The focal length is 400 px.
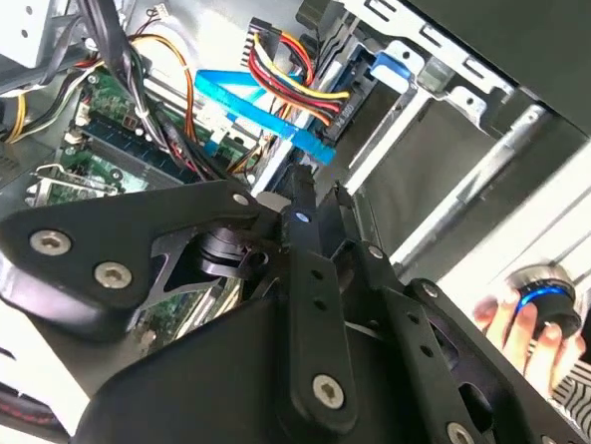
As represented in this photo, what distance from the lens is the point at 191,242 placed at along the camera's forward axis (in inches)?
4.06

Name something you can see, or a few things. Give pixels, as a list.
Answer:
- light blue looping cable (256, 106)

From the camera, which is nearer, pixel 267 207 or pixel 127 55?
pixel 267 207

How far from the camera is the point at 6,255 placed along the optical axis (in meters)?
0.062

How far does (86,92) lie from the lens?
31.4cm

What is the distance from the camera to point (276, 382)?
0.217 feet

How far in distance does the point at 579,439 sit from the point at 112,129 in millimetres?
342

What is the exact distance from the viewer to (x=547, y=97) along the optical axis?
0.514 ft

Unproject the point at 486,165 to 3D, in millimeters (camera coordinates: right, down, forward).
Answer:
(86, -26, 178)

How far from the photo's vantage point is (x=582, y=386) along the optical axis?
2.181ft

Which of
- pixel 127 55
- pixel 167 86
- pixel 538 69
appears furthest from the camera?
pixel 167 86

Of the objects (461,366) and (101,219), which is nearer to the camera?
(101,219)

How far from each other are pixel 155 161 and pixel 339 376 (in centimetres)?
30.0

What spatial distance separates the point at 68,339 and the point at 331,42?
23.0 cm

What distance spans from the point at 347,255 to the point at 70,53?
0.253 metres

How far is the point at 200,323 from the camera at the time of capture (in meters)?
0.351

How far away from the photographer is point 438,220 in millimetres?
195

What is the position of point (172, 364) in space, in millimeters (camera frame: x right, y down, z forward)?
(-19, 22, 62)
